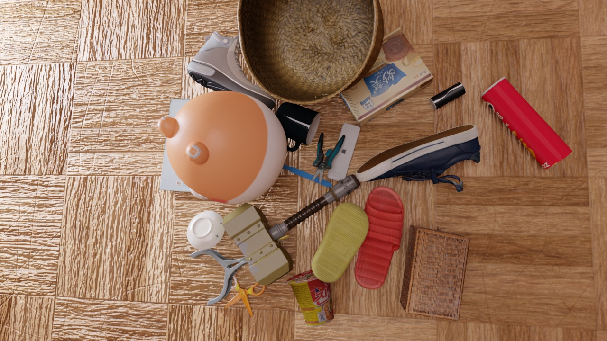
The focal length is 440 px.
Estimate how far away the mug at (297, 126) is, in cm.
108.7
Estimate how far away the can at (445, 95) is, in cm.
104.7
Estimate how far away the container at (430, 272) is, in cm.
96.6
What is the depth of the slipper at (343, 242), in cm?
100.1
